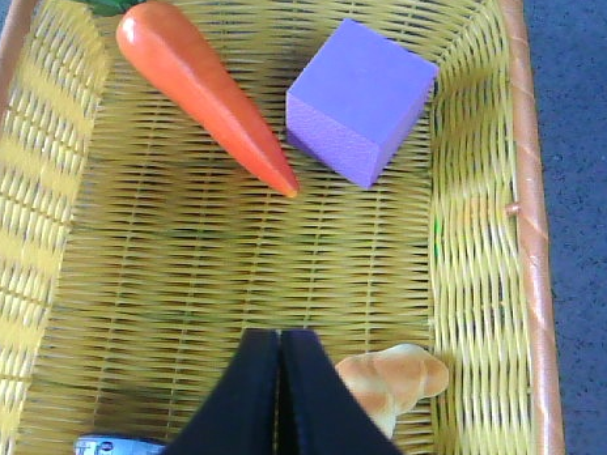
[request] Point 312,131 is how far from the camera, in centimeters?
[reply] 36.3
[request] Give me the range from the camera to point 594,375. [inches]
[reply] 14.8
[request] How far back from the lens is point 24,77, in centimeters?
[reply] 34.2
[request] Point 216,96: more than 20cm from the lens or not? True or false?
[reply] True
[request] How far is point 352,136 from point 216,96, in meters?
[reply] 0.083
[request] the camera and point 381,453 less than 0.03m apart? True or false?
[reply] False
